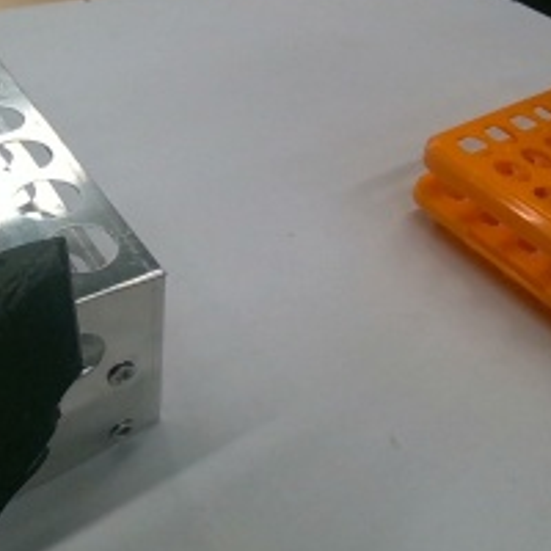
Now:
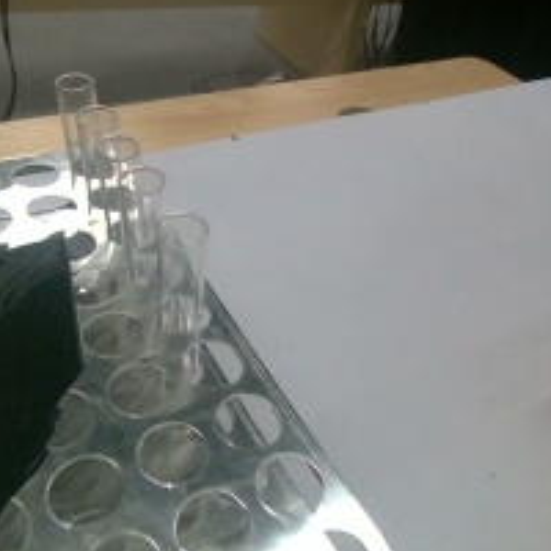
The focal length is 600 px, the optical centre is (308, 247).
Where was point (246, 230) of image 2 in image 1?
[85, 67]
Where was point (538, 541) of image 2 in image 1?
[323, 278]
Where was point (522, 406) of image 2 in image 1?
[331, 189]
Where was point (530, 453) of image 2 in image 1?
[331, 220]
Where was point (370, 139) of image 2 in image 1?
[226, 1]
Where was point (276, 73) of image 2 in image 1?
hidden
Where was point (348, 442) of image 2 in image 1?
[156, 214]
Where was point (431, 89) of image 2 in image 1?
out of view
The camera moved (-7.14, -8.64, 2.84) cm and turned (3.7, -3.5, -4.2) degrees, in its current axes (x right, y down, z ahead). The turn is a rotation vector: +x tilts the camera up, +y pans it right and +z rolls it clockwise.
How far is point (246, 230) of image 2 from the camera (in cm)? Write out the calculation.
Same point in image 1: (85, 67)
Lens distortion: small
Corrected for the turn = (85, 67) rotated by (-3.7, 3.5, 4.2) degrees = (141, 98)
Disparity in y = 98 - 230 = -132 px
Pixels from centre = 98 - 247 = -149 px
Depth = (focal length · move down - pixels from centre · move ahead) / disparity = (600 · (-8.64) - (-149) · 2.84) / (-132) = (-5184 - (-423.16)) / (-132) = -4760.84 / (-132) = 36.1 cm
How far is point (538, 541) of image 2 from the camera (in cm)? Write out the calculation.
Same point in image 1: (323, 278)
Lens distortion: small
Corrected for the turn = (323, 278) rotated by (-3.7, 3.5, 4.2) degrees = (356, 320)
Disparity in y = 320 - 541 = -221 px
Pixels from centre = 320 - 247 = 73 px
Depth = (focal length · move down - pixels from centre · move ahead) / disparity = (600 · (-8.64) - 73 · 2.84) / (-221) = (-5184 - 207.32) / (-221) = -5391.32 / (-221) = 24.4 cm
